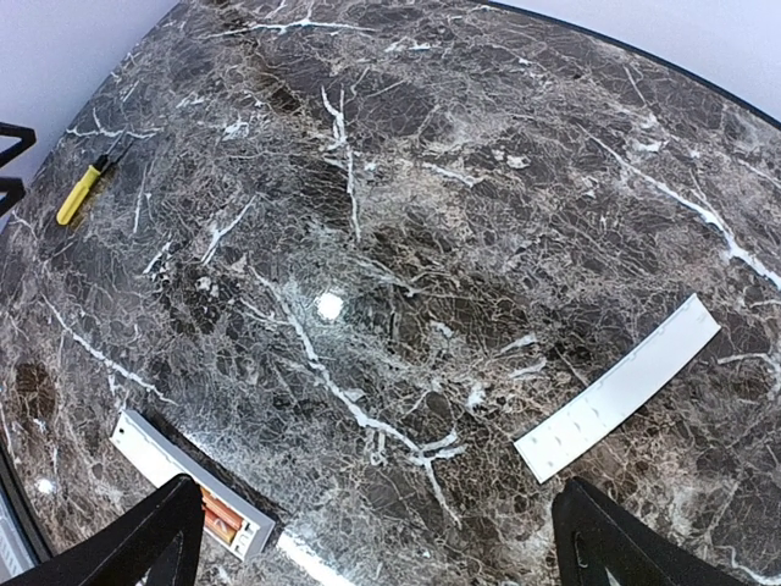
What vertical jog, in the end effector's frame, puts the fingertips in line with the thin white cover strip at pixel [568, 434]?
7.6 centimeters down

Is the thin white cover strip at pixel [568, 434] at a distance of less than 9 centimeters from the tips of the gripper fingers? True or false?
False

